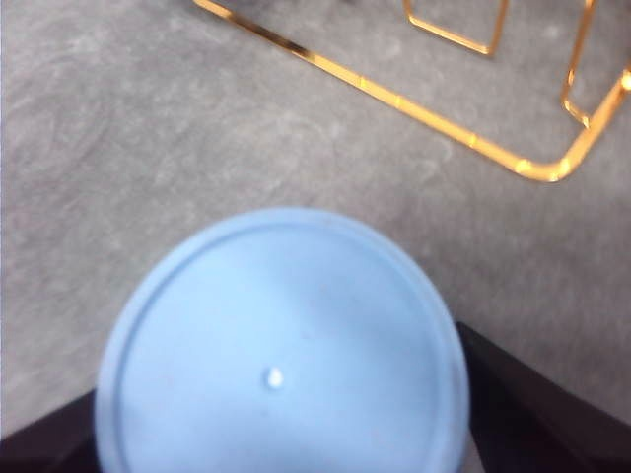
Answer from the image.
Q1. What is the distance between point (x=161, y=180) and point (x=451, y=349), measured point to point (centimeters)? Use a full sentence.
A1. The estimated distance from point (x=451, y=349) to point (x=161, y=180) is 18.3 cm.

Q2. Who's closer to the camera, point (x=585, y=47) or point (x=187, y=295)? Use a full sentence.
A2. Comparing point (x=585, y=47) with point (x=187, y=295), the nearer to the camera is point (x=187, y=295).

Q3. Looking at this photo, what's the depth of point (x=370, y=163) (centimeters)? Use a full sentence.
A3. From the viewpoint of this photo, point (x=370, y=163) is 19.9 cm away.

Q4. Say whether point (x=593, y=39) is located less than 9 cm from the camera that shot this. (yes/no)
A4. no

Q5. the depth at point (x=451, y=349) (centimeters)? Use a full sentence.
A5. From the look of it, point (x=451, y=349) is 7.4 cm from the camera.

